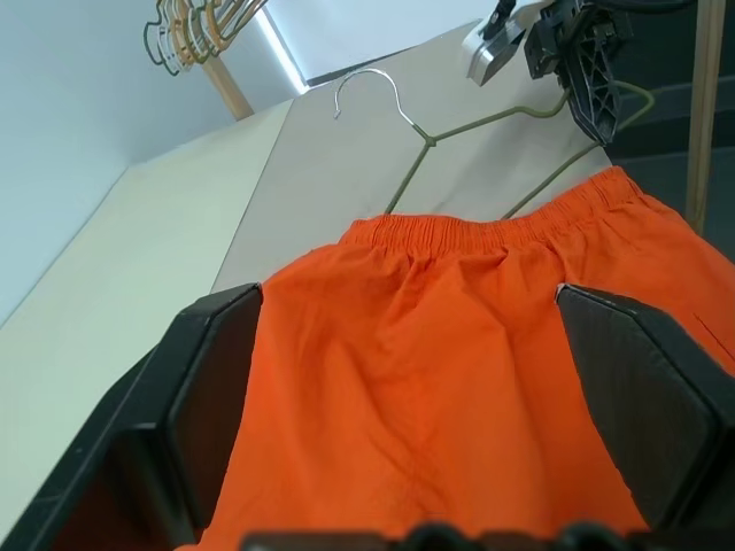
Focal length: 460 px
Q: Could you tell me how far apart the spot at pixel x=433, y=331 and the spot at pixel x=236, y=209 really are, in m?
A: 0.379 m
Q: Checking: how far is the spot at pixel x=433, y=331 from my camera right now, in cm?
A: 27.3 cm
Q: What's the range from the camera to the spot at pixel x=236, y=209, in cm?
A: 57.1 cm
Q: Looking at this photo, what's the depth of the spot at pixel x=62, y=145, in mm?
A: 758 mm
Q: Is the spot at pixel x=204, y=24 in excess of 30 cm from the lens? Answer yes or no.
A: yes
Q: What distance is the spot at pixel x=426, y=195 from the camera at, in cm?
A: 41.9 cm
